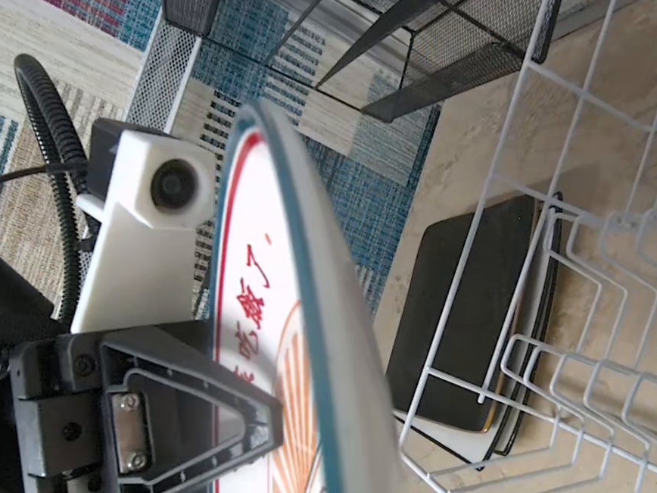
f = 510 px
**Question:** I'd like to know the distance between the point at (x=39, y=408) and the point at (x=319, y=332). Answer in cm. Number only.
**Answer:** 16.6

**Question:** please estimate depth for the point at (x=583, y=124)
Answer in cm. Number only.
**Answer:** 46.8

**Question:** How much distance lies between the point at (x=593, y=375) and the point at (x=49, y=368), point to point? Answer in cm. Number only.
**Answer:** 33.2

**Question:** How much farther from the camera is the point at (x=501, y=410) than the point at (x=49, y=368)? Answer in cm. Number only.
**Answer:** 17.5

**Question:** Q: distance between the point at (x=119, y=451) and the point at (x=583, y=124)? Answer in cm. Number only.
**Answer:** 45.4

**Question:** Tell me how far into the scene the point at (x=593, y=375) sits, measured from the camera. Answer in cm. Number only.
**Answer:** 34.3

